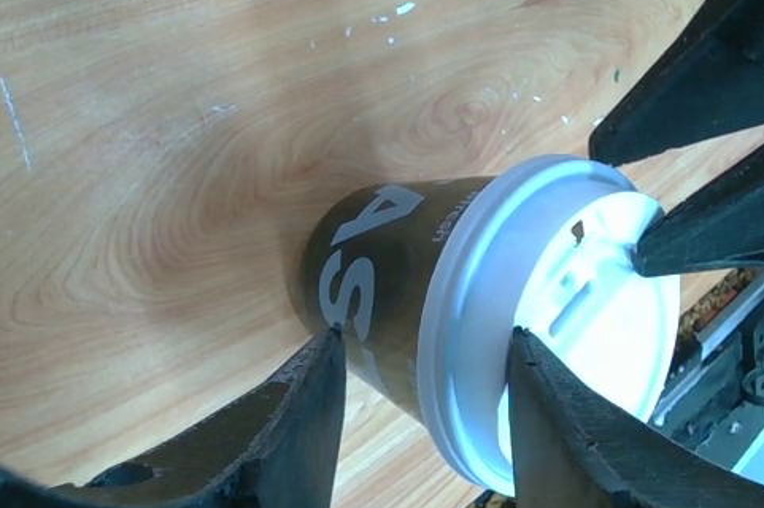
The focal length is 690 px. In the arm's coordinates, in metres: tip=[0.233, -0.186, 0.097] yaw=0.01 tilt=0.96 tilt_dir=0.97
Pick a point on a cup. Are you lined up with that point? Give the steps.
Cup: at (445, 262)
Where the gripper would land if it went straight down: (415, 339)
Error right in the image ≈ 0.008 m
Error up in the image ≈ 0.017 m
Image right, in the arm's axes = (cos(yaw), sin(yaw)) = (cos(0.01), sin(0.01)) = (1.000, 0.010)
Image up, in the arm's axes = (-sin(yaw), cos(yaw)) = (-0.010, 1.000)
Move = error right · image right + error up · image up = 0.008 · (1.000, 0.010) + 0.017 · (-0.010, 1.000) = (0.008, 0.017) m
Goal = tip + move = (0.233, -0.186) + (0.008, 0.017) = (0.241, -0.169) m
Distance to move = √(0.008² + 0.017²) = 0.019 m
Lined up (within 0.02 m)? 0.019 < 0.02, so yes
